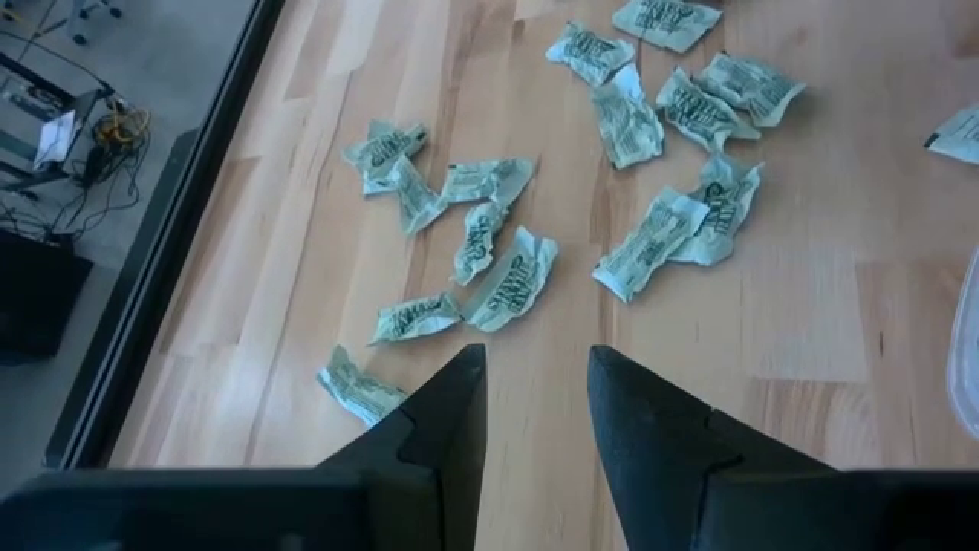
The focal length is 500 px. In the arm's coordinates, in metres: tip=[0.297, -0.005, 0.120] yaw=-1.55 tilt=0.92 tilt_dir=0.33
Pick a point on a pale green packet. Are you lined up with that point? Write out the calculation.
Pale green packet: at (592, 54)
Going straight down, the gripper lands at: (627, 455)
Gap right in the image ≈ 0.013 m (measured parallel to the ground, though from here the point appears left of the landing spot)
Gap up in the image ≈ 0.219 m
Image right, in the arm's axes = (cos(yaw), sin(yaw)) = (cos(-1.55), sin(-1.55)) = (0.021, -1.000)
Image up, in the arm's axes = (-sin(yaw), cos(yaw)) = (1.000, 0.021)
Move = gap right × image right + gap up × image up = 0.013 × (0.021, -1.000) + 0.219 × (1.000, 0.021) = (0.219, -0.008) m
Goal = tip + move = (0.297, -0.005) + (0.219, -0.008) = (0.516, -0.013) m
Length of the move = √(0.219² + (-0.008)²) = 0.219 m
Lined up (within 0.02 m)? 0.219 ≥ 0.02, so no
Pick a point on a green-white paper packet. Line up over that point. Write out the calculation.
Green-white paper packet: at (505, 297)
Going straight down, the gripper lands at: (627, 455)
Gap right in the image ≈ -0.049 m
Gap up in the image ≈ 0.078 m
Image right, in the arm's axes = (cos(yaw), sin(yaw)) = (cos(-1.55), sin(-1.55)) = (0.021, -1.000)
Image up, in the arm's axes = (-sin(yaw), cos(yaw)) = (1.000, 0.021)
Move = gap right × image right + gap up × image up = -0.049 × (0.021, -1.000) + 0.078 × (1.000, 0.021) = (0.077, 0.051) m
Goal = tip + move = (0.297, -0.005) + (0.077, 0.051) = (0.374, 0.046) m
Length of the move = √(0.077² + 0.051²) = 0.092 m
Lined up to begin with (within 0.02 m)? 0.092 ≥ 0.02, so no
